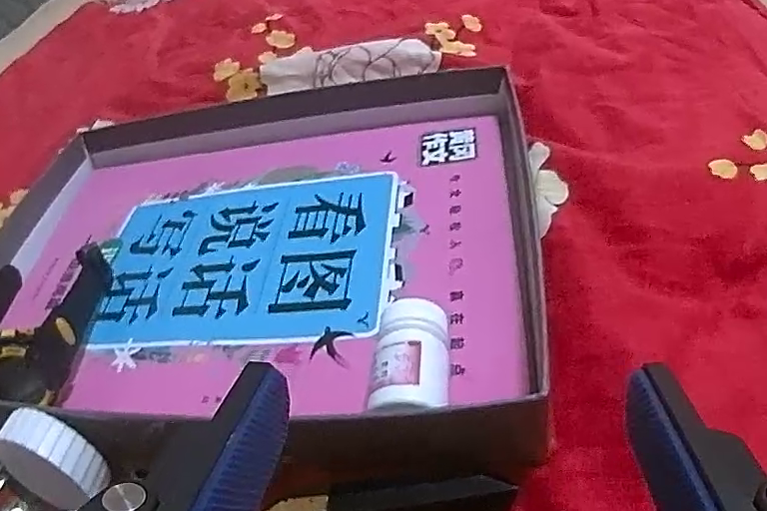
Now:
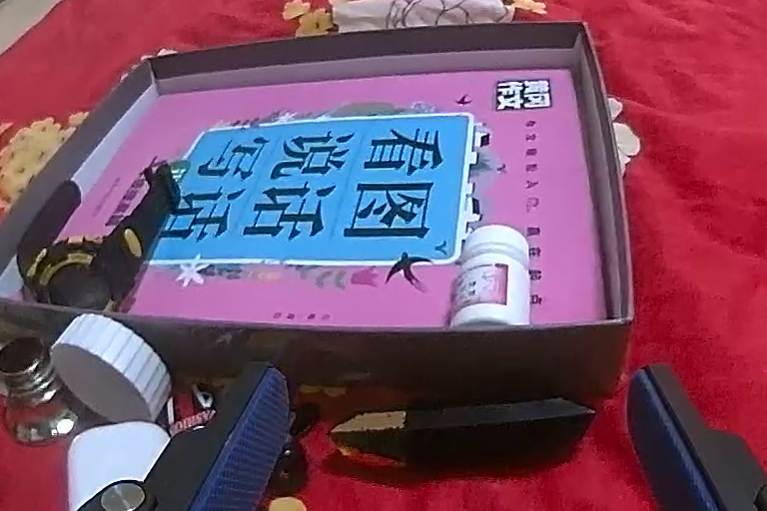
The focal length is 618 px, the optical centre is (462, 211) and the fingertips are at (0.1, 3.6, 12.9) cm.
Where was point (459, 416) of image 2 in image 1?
[382, 498]
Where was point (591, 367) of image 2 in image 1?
[515, 439]
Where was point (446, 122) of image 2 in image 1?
[370, 183]
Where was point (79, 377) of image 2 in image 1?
[22, 469]
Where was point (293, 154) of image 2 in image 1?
[219, 227]
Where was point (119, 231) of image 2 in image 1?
[51, 319]
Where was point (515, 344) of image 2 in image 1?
[432, 425]
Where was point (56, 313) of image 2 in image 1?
out of view
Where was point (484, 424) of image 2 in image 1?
[408, 506]
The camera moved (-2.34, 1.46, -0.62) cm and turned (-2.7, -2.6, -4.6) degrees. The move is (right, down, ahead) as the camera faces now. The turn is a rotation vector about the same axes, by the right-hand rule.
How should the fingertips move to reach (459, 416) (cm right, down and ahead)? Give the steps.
Same point in image 1: (382, 498)
Lens distortion: too large to triangulate
Depth ≈ 19.1 cm
Right of the camera ≈ -0.1 cm
Down from the camera ≈ 6.6 cm
From the fingertips = (right, down, depth) - fingertips = (-0.1, 6.6, 19.1) - (0.1, 3.6, 12.9) = (-0.2, 3.0, 6.2) cm
Between the fingers? no
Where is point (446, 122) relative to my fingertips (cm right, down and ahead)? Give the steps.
Same point in image 1: (370, 183)
Lens distortion: small
With the camera's turn undone = (370, 183) rotated by (2.7, 2.6, 4.6) degrees = (402, 148)
Shift in x = 402 - 446 = -44 px
Pixels from centre = 402 - 462 = -60 px
Depth = (focal length * move right - pixels from centre * move ahead) / shift = (618 * (-2.34) - (-60) * (-0.62)) / (-44) = (-1446.12 - 37.2) / (-44) = -1483.32 / (-44) = 33.7 cm
Right of the camera = (x - centre x) * depth / focal length = (446 - 462) * 33.7 / 618 = -0.9 cm
Down from the camera = (y - centre y) * depth / focal length = (122 - 211) * 33.7 / 618 = -4.9 cm
From the fingertips = (right, down, depth) - fingertips = (-0.9, -4.9, 33.7) - (0.1, 3.6, 12.9) = (-1.0, -8.5, 20.8) cm
Between the fingers? no
